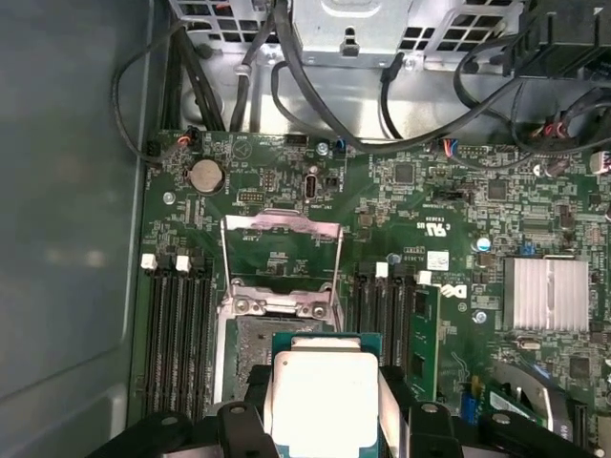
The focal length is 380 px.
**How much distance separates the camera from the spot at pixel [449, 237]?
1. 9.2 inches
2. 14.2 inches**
1. 9.2 inches

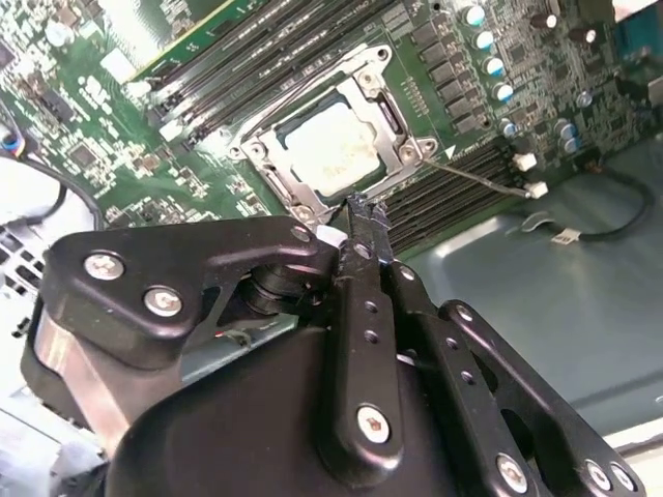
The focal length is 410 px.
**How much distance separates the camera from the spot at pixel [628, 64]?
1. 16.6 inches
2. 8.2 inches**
2. 8.2 inches

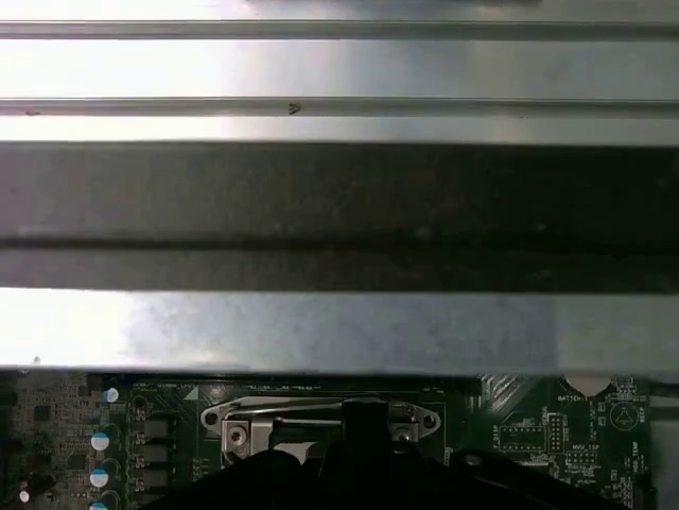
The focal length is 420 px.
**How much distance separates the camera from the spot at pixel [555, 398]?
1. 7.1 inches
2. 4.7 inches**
1. 7.1 inches

